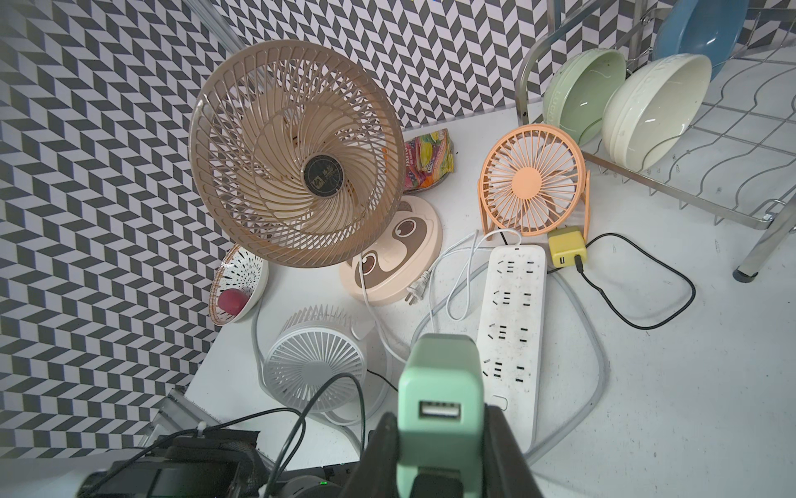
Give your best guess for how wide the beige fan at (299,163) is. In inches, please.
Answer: 9.6
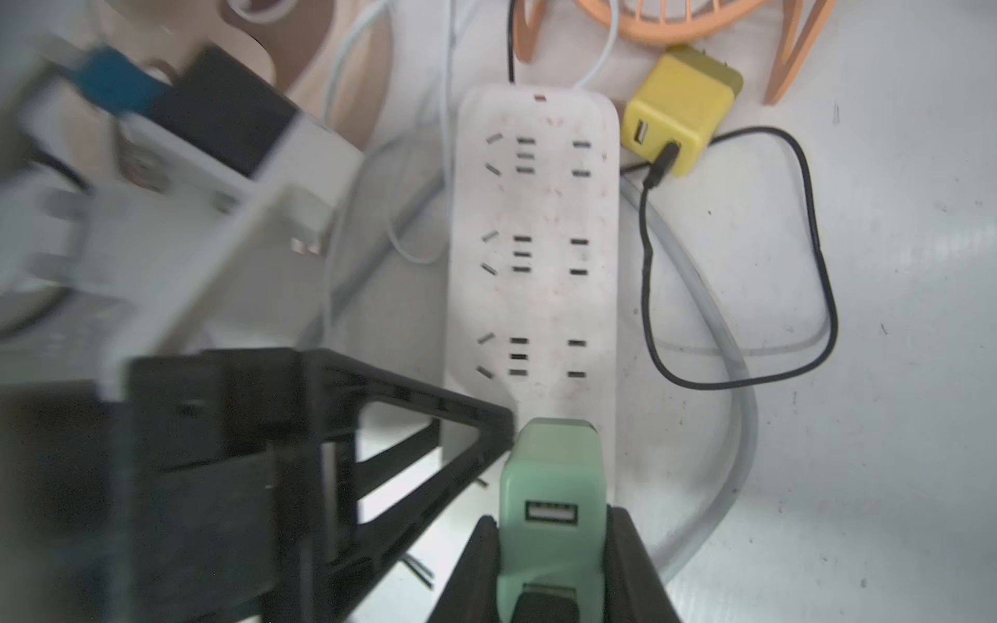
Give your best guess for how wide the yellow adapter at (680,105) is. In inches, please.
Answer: 1.5
